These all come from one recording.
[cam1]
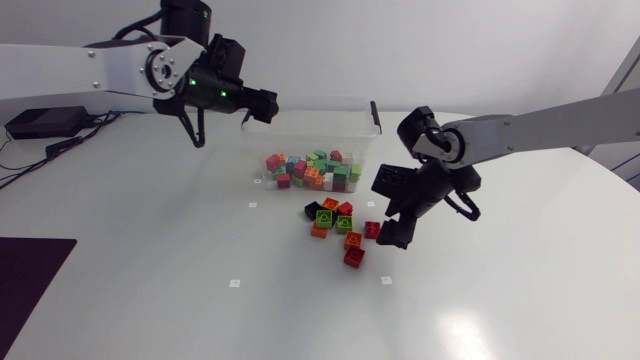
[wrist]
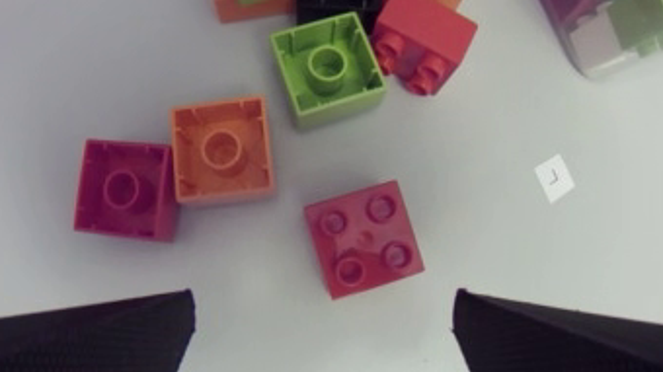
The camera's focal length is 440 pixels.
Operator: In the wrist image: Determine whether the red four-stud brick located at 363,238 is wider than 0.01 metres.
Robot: yes
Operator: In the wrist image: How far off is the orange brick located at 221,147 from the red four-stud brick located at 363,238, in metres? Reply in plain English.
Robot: Straight-line distance, the red four-stud brick located at 363,238 to the orange brick located at 221,147: 0.056 metres.
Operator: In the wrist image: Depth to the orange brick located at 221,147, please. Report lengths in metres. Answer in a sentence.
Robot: Along the camera's viewing axis, the orange brick located at 221,147 is 0.146 metres out.
